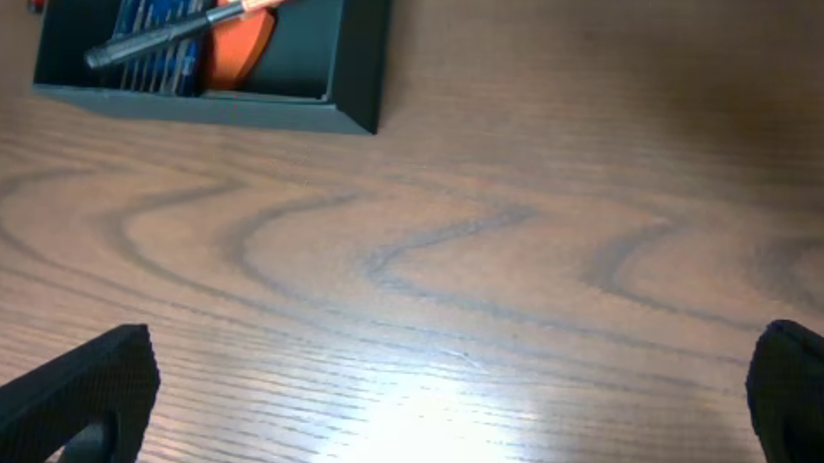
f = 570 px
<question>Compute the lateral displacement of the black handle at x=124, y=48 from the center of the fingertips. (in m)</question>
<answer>left by 0.199 m</answer>
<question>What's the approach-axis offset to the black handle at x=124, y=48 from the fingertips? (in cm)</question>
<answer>about 30.0 cm</answer>
